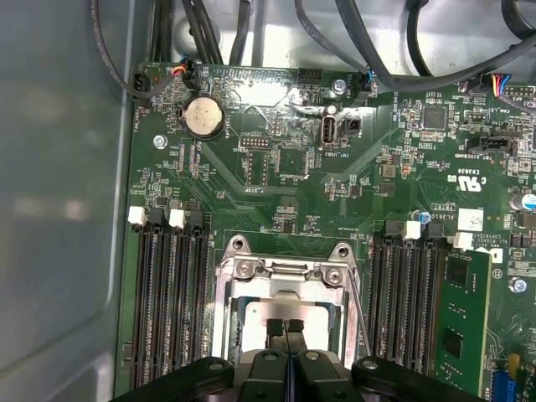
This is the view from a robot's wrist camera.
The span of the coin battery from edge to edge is 2.1cm.
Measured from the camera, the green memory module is 15.2cm away.
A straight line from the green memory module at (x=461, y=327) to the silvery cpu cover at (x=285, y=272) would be 8.5cm long.
